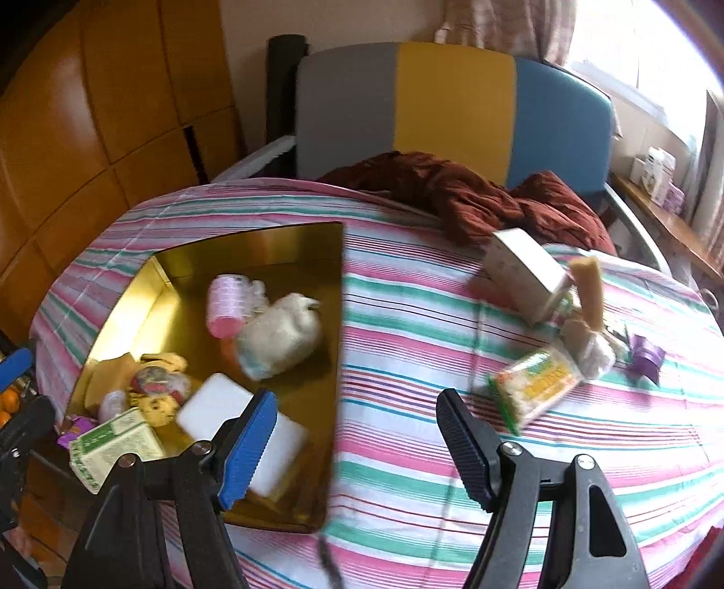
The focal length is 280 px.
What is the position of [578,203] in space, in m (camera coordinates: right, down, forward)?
(0.511, -0.258, 0.444)

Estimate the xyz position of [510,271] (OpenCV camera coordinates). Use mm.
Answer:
(164, -48, 260)

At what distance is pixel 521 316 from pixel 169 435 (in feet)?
1.198

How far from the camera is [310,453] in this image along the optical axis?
0.185 metres

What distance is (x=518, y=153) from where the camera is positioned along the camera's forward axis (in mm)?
644

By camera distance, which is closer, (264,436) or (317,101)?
(264,436)

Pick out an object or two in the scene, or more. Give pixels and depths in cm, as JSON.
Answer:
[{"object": "green-yellow packet", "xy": [534, 385], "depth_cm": 18.8}, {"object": "striped tablecloth", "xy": [452, 317], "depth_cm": 26.1}, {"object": "white box", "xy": [525, 271], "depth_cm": 23.9}, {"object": "dark red cloth", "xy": [489, 194], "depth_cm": 32.2}]

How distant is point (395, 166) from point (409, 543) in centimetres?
45.8

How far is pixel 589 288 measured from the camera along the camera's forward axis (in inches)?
7.51

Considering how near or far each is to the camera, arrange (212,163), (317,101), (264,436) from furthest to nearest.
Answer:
(212,163)
(317,101)
(264,436)

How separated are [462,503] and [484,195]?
353 mm

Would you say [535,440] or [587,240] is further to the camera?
[587,240]

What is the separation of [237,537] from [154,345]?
0.232m

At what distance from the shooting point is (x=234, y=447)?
0.243 feet

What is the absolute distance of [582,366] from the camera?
7.82 inches

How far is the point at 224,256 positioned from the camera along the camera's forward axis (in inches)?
12.52

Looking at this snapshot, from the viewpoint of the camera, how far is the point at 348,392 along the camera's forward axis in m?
0.216

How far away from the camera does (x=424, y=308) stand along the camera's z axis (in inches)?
10.55
